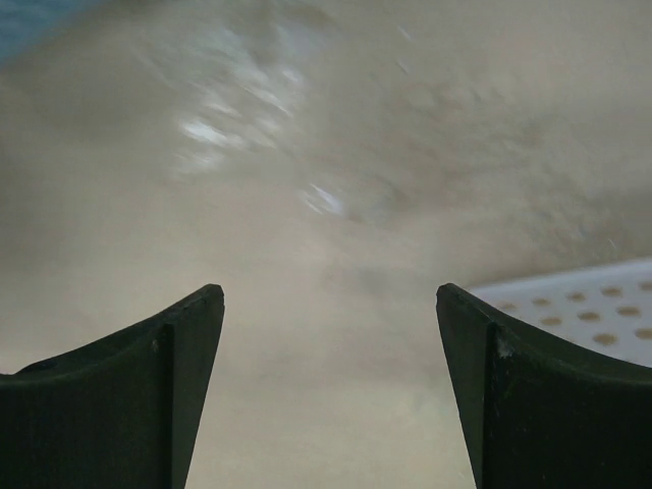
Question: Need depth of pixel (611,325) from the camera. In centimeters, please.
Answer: The camera is 19.9 centimeters from pixel (611,325).

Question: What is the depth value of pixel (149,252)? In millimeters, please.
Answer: That's 235 millimeters.

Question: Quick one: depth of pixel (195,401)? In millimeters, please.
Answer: About 119 millimeters from the camera.

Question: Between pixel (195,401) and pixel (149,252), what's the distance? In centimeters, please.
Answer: They're about 14.1 centimeters apart.

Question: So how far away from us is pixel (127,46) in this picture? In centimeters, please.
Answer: 19.2 centimeters.

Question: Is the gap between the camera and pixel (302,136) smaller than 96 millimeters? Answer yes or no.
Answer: No

